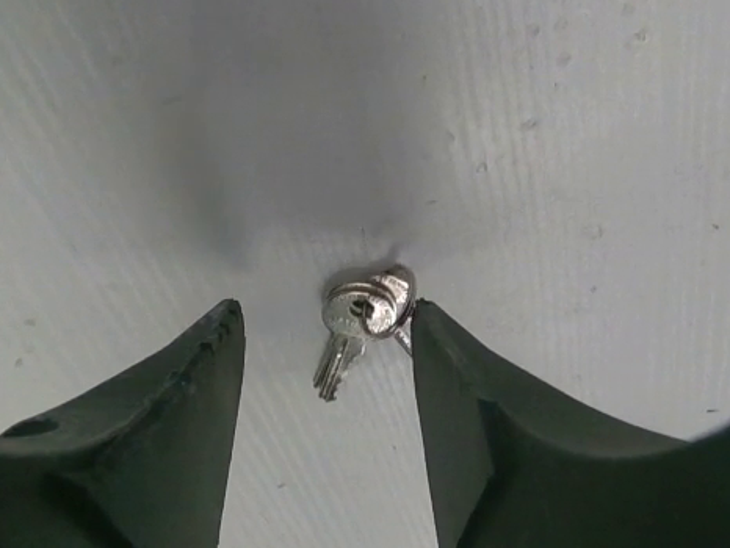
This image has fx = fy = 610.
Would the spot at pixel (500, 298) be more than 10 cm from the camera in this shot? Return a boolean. True
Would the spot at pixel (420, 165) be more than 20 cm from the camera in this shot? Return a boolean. False
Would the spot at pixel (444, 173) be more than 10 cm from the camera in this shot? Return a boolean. True
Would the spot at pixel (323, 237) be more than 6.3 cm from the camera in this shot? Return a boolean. True
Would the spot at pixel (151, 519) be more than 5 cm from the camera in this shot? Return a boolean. True
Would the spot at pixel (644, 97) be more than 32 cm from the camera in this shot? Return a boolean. False
